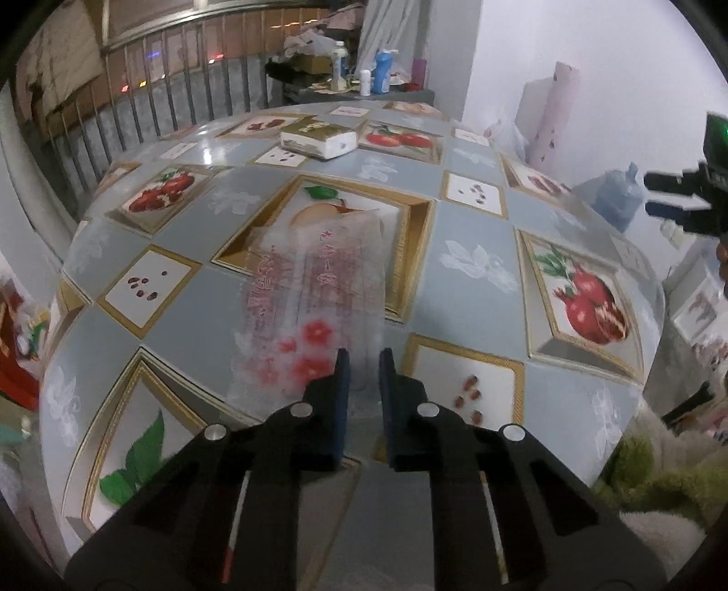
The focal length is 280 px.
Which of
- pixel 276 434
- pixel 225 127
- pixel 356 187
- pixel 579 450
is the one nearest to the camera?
pixel 276 434

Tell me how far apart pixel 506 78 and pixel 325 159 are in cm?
154.6

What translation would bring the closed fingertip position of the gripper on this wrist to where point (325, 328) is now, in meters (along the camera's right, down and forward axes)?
(-0.021, -0.014, 0.010)

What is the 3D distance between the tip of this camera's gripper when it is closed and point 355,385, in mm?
13

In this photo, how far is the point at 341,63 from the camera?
802mm

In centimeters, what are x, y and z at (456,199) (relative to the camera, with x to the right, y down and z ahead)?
(8.2, -8.2, 23.9)

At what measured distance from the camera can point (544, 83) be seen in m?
1.06

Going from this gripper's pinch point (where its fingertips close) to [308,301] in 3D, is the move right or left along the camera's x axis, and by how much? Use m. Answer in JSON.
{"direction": "left", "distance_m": 0.031}

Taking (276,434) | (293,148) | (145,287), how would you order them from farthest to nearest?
(293,148)
(145,287)
(276,434)

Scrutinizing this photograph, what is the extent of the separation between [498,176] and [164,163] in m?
0.45

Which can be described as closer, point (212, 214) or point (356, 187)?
point (212, 214)

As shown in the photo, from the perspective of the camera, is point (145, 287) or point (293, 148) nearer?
point (145, 287)

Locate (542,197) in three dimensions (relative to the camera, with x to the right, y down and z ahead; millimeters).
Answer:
(208, -108, 270)

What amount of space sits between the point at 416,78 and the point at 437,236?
127.9 cm

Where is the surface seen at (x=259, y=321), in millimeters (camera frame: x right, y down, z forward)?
(-58, 18, 143)

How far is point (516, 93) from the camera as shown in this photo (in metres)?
1.20

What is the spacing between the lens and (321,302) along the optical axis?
0.496 ft

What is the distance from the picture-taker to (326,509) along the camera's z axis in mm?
86

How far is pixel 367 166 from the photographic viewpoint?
0.27m

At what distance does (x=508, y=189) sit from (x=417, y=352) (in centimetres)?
23.3

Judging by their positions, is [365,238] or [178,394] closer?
[178,394]

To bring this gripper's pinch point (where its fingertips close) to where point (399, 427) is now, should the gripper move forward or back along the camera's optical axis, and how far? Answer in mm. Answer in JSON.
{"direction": "back", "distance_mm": 60}

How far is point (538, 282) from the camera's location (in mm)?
178

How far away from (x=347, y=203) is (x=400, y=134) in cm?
20.4

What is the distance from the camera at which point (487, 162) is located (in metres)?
0.31

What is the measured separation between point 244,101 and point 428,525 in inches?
98.12

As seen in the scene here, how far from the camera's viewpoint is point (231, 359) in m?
0.13
